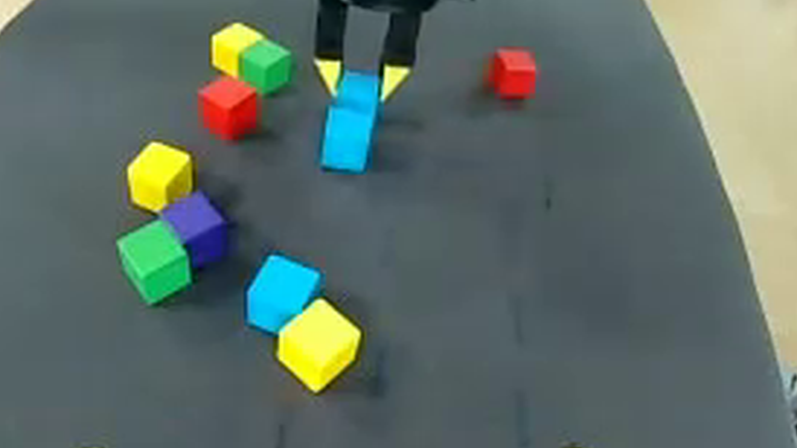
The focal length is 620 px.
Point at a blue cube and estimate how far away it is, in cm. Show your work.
Location: (283, 289)
Edge pixels: (262, 327), (298, 264)
Apparent size = sqrt((298 - 262)**2 + (327 - 264)**2) = 73 px
Actual size ~ 4.0 cm
Distance = focal length * actual size / apparent size = 620 * 4.0 / 73 = 34.0 cm
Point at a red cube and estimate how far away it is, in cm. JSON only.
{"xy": [231, 106], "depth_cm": 41.0}
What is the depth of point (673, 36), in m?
2.27
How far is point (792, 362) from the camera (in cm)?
132.5
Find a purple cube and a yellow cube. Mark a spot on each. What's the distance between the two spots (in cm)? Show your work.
Purple cube: at (193, 216), depth ~ 34.5 cm
Yellow cube: at (321, 341), depth ~ 30.7 cm
Gap across the image ~ 10.0 cm
Depth gap = 34.5 - 30.7 = 3.8 cm
Distance = sqrt(gap across the image**2 + depth gap**2) = sqrt(10.0**2 + 3.8**2) = 10.7 cm
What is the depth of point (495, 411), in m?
0.33
